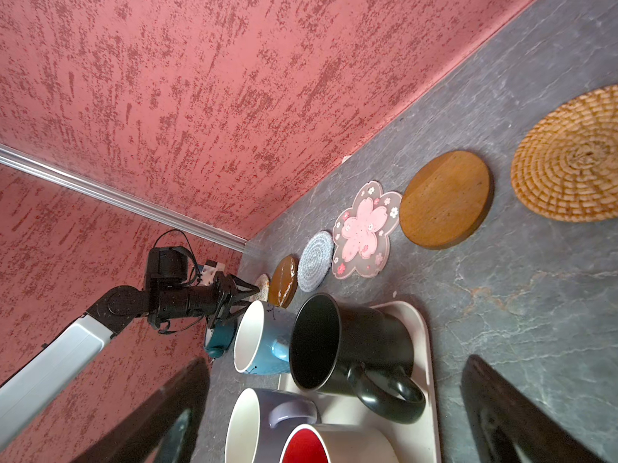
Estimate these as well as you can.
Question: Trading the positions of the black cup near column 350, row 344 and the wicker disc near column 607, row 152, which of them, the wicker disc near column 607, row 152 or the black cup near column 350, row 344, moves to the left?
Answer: the wicker disc

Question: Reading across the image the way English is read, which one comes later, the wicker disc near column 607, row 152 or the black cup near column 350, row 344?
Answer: the wicker disc

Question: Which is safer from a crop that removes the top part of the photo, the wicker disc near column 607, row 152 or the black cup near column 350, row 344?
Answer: the black cup

